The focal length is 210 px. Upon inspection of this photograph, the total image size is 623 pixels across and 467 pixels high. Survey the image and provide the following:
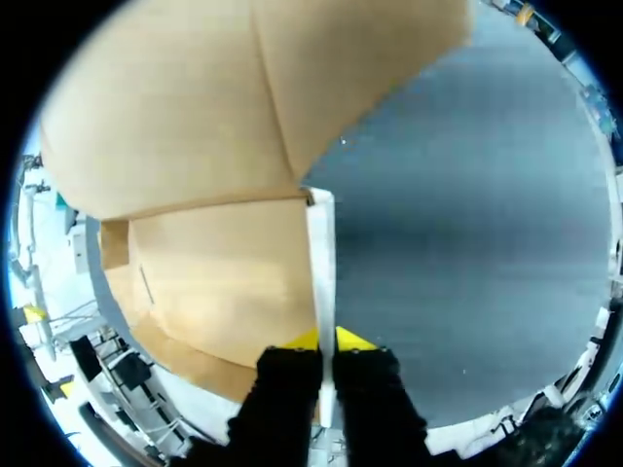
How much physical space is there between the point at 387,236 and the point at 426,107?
0.11 meters

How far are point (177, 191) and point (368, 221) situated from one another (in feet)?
0.44

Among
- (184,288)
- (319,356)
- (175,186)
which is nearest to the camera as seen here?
(319,356)

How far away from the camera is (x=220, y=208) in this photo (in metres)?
0.11

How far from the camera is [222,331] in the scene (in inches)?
5.35

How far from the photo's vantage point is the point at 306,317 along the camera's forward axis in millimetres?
115

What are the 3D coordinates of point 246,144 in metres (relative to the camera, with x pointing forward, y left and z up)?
(0.098, 0.045, 0.060)

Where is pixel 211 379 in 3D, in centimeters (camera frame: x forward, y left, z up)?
(13.1, 10.0, -11.3)

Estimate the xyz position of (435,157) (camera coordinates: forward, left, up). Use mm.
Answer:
(118, -77, 66)

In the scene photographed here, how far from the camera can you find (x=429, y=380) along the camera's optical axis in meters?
0.14

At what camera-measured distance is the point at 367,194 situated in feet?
0.43

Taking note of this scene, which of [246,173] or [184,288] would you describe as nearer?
[246,173]

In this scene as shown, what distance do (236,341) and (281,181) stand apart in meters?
0.12

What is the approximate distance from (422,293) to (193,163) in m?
0.18

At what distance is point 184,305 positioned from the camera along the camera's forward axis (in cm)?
13.8

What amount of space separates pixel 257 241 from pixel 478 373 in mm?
221

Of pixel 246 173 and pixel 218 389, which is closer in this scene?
pixel 246 173

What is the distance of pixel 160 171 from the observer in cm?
10.5

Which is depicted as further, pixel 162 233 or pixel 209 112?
pixel 162 233

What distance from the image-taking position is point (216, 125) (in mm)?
95

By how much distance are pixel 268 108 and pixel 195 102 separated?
0.199ft

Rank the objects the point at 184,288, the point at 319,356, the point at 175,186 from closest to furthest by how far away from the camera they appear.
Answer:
1. the point at 319,356
2. the point at 175,186
3. the point at 184,288

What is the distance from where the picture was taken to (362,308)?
0.14 meters
